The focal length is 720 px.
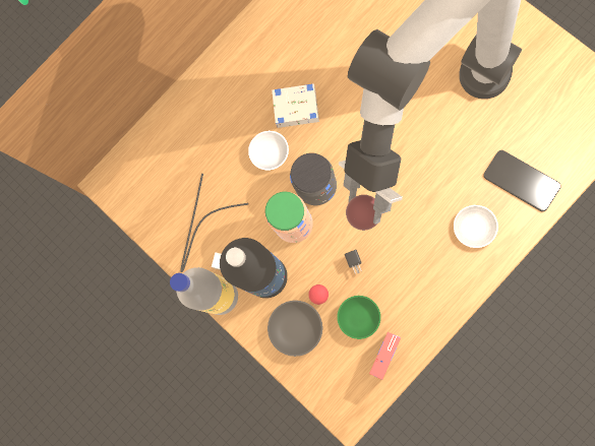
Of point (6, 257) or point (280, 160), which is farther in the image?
point (6, 257)

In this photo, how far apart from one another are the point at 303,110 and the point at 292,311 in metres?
0.416

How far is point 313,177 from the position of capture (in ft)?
4.539

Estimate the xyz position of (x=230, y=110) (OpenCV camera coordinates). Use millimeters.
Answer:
(-144, -243, 1550)

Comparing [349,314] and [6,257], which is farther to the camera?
[6,257]

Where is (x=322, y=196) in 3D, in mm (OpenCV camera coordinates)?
(50, -52, 1420)

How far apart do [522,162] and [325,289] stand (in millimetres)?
469

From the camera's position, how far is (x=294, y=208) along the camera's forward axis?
134.1 centimetres

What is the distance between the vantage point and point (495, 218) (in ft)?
4.663

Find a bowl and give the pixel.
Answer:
(475, 226)

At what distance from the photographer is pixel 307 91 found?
4.931 feet

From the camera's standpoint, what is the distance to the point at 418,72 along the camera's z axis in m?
0.965

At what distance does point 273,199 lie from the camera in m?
1.349

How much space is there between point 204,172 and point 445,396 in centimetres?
120.2

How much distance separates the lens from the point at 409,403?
229.0cm

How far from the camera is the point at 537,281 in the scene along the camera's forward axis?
230.9 cm

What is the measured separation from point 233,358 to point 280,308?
3.291 ft

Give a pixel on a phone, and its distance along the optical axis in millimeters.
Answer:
(522,180), 1438 millimeters
